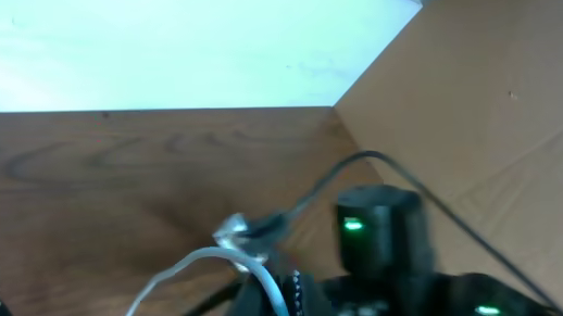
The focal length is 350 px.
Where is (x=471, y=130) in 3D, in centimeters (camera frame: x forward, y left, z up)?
(80.9, -43.6, 6.2)

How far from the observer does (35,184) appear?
0.49 metres

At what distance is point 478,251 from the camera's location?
2.654 ft

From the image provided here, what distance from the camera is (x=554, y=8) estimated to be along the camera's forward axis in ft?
2.22

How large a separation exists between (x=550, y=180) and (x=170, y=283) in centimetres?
74.5

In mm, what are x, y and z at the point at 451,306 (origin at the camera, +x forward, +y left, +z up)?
(251, -123, -108)

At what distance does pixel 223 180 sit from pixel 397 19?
1.889ft

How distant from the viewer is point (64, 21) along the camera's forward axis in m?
0.46

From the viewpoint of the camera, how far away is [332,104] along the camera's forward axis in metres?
1.07

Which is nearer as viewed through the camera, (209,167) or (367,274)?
(367,274)

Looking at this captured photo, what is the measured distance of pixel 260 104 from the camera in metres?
0.87

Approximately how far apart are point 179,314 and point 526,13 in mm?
845

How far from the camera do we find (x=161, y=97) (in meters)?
0.67

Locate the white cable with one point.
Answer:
[204, 255]

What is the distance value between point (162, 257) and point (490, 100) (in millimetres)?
740

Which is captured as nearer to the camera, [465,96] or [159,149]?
[159,149]

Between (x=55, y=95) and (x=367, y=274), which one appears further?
(x=55, y=95)

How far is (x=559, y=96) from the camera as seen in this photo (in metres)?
0.69
